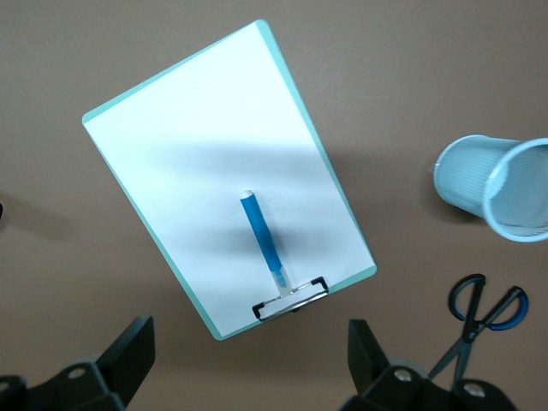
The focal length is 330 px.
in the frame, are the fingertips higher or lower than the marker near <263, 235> The fingertips are lower in the frame.
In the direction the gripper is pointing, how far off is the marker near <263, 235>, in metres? Around 0.212m to go.
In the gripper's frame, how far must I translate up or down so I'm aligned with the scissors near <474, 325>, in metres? Move 0.118m down.
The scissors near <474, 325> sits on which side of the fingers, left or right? Right, no doubt.
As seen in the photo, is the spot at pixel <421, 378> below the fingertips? Yes.
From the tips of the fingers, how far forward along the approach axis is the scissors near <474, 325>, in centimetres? 23.5cm along the approach axis.
